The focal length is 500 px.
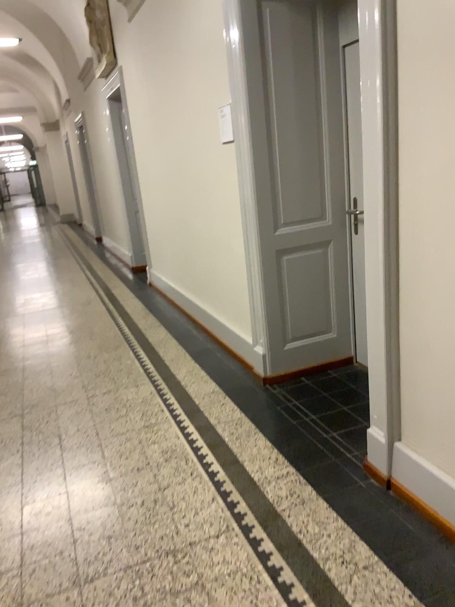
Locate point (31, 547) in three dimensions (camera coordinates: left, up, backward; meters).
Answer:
(0.79, -1.01, -2.03)

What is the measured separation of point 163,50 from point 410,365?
11.3ft

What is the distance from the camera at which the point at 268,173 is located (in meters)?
2.94

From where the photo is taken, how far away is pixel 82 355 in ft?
13.6

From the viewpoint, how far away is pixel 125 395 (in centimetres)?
331

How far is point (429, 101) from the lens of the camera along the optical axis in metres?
1.60

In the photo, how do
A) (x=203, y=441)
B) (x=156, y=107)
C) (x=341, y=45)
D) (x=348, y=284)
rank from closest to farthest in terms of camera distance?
(x=203, y=441)
(x=341, y=45)
(x=348, y=284)
(x=156, y=107)

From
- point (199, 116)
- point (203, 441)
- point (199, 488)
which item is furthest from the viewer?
point (199, 116)

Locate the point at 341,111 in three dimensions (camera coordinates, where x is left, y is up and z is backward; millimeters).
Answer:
(-686, 1108, -3018)

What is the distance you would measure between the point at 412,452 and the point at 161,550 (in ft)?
3.45

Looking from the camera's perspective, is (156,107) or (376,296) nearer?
(376,296)

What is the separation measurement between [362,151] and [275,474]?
146cm

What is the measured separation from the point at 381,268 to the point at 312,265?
1.26 metres

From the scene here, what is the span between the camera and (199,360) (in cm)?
377

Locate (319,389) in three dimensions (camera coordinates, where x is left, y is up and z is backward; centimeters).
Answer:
(-58, -57, -313)

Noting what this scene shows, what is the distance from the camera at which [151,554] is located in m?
1.91

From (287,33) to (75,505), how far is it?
8.71 ft

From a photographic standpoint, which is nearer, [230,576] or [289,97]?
[230,576]

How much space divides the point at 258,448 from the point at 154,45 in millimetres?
3610

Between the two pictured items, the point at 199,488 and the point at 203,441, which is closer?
the point at 199,488

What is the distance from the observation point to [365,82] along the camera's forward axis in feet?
5.90

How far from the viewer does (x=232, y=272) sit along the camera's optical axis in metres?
3.58

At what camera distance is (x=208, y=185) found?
370cm
